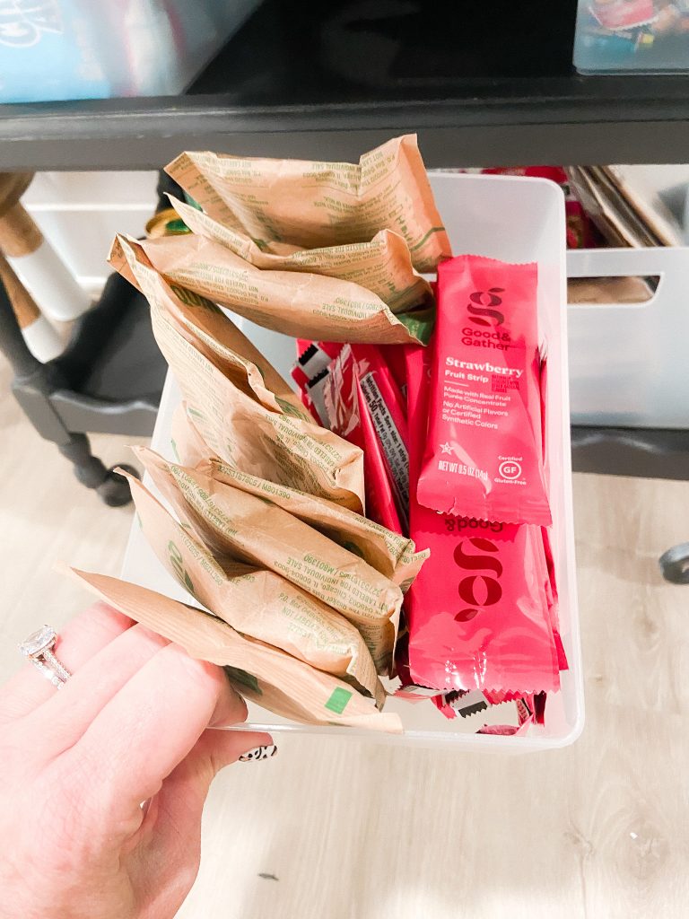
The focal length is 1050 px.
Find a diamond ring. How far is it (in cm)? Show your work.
Location: (45, 655)
Opposite edges: (33, 633), (62, 687)
Apparent span = √((62 − 33)² + (687 − 633)²) = 61 px
Real span ≈ 2.2 cm
Distance = focal length × real span ÷ apparent span = 1050 × 2.2 ÷ 61 = 37.9 cm
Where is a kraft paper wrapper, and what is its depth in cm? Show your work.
Location: (245, 660)
Opposite edges: (72, 569), (399, 731)
Apparent span = √((399 − 72)² + (731 − 569)²) = 365 px
Real span ≈ 12.1 cm
Distance = focal length × real span ÷ apparent span = 1050 × 12.1 ÷ 365 = 34.8 cm
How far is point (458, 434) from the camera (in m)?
0.401
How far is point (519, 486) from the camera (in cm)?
39.4
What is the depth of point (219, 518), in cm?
36.6
